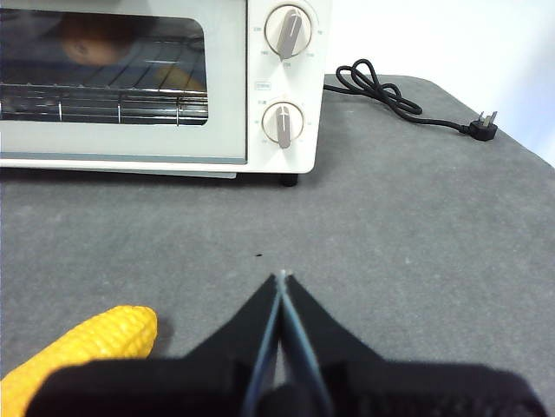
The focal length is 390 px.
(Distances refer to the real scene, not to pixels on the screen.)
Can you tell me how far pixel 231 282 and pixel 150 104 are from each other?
16.8cm

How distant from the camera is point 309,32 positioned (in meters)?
0.303

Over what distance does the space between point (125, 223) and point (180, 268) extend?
3.01 inches

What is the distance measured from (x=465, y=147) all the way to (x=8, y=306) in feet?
1.698

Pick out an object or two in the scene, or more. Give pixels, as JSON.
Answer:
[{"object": "wire rack", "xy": [105, 103]}]

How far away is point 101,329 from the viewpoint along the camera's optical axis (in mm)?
201

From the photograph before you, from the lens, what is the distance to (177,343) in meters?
0.242

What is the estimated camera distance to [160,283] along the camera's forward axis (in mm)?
282

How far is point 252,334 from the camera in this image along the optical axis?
88 mm

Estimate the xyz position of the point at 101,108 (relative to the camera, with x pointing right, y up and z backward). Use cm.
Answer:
(-15.6, 8.4, -33.4)

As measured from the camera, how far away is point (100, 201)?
0.362 meters

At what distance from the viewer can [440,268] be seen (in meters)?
0.318

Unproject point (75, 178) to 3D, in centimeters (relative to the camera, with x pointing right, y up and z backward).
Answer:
(-20.8, 2.8, -39.0)

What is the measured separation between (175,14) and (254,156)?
13.1 cm

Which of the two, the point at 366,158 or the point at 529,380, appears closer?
the point at 529,380

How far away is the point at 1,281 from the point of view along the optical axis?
0.900 feet

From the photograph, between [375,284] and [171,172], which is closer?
[375,284]

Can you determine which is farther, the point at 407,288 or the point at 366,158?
the point at 366,158
